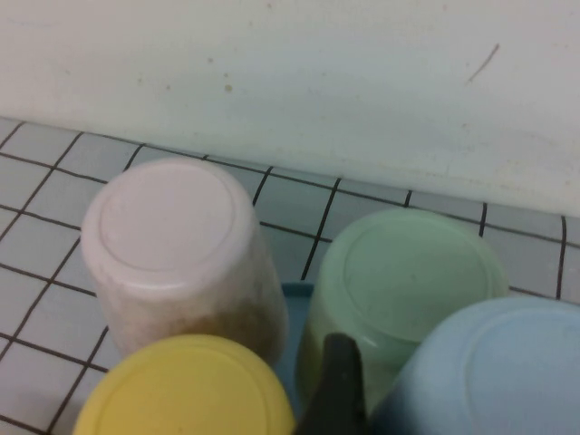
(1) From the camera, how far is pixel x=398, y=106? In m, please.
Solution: Roughly 0.29 meters
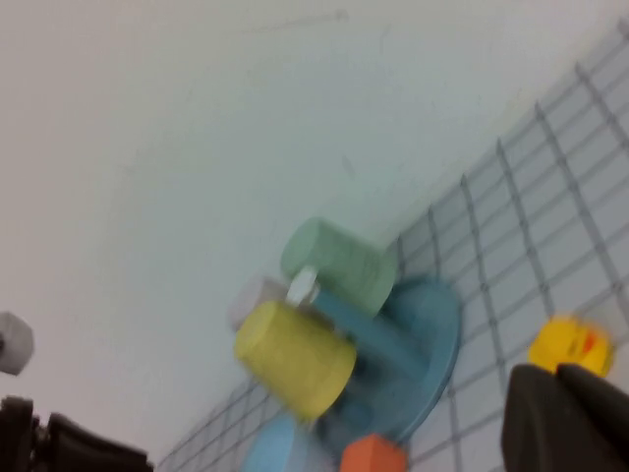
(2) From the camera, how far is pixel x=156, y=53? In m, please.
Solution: Roughly 0.53 meters
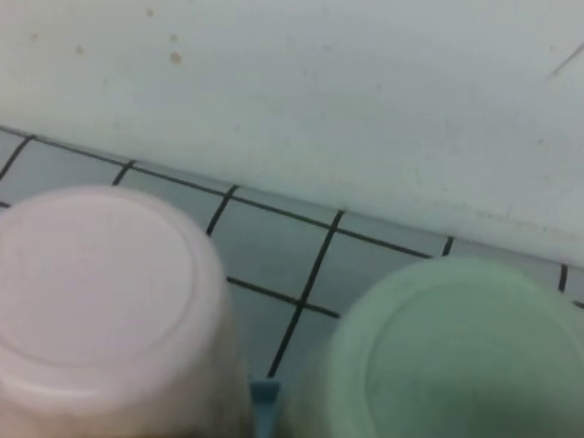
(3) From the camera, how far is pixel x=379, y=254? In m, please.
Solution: Roughly 0.34 meters
